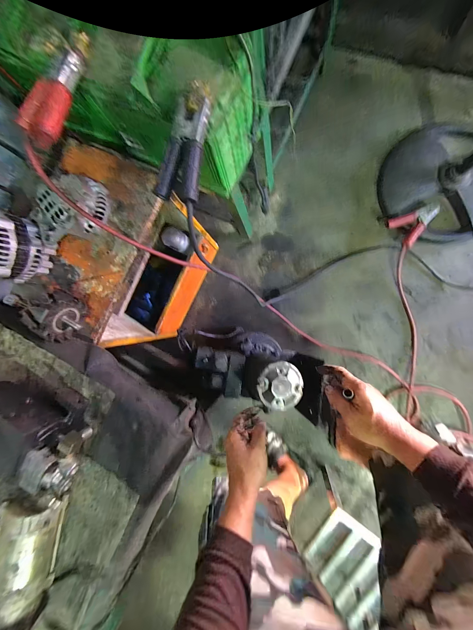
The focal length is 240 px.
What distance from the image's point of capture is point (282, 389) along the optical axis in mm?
535

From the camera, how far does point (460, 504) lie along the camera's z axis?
27.2cm

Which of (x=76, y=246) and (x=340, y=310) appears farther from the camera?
(x=340, y=310)

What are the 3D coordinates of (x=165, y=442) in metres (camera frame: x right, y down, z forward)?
(-0.131, 0.238, 0.448)

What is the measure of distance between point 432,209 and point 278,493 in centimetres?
101.7

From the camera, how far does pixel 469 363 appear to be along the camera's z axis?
32.85 inches

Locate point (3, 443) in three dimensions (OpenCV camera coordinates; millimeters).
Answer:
(-372, 205, 384)

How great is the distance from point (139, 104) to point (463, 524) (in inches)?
29.67

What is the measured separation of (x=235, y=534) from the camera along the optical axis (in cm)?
34.0

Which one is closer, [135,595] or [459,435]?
[459,435]

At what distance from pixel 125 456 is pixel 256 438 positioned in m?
0.26

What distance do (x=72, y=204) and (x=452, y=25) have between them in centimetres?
126.2

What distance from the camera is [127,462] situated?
0.46 meters

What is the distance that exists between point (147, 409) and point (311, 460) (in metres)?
0.74

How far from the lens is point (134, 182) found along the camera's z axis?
0.55 metres

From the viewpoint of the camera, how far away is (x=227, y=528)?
0.34 m

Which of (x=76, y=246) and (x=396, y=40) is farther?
(x=396, y=40)

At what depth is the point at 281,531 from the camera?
19.00 inches

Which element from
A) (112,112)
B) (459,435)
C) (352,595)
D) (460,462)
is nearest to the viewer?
(460,462)

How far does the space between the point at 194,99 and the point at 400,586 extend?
80.1 centimetres

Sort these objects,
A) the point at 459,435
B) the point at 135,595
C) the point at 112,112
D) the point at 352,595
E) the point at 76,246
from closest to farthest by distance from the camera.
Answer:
the point at 112,112
the point at 76,246
the point at 352,595
the point at 459,435
the point at 135,595

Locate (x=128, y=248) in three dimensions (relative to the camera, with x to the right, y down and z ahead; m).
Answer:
(-0.246, -0.152, 0.547)

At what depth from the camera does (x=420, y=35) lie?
0.82 meters
